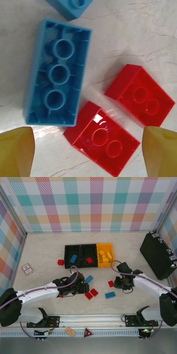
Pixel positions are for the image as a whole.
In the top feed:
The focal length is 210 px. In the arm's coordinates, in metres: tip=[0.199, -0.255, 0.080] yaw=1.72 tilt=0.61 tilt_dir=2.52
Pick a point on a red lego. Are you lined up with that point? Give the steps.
Red lego: at (101, 138)
Spot straight below the gripper: (58, 113)
Offset right in the picture: about 0.030 m
Offset up in the picture: about -0.022 m
Picture right, in the arm's axes = (cos(yaw), sin(yaw)) = (cos(1.72), sin(1.72)) = (-0.149, 0.989)
Picture up, in the arm's axes = (-sin(yaw), cos(yaw)) = (-0.989, -0.149)
Move = offset right * picture right + offset up * picture up = 0.030 * (-0.149, 0.989) + (-0.022) * (-0.989, -0.149) = (0.017, 0.033) m
Target = tip + move = (0.199, -0.255) + (0.017, 0.033) = (0.216, -0.222) m
Distance to move = sqrt(0.017^2 + 0.033^2) = 0.037 m
Lined up (within 0.02 m)? 0.037 >= 0.02, so no
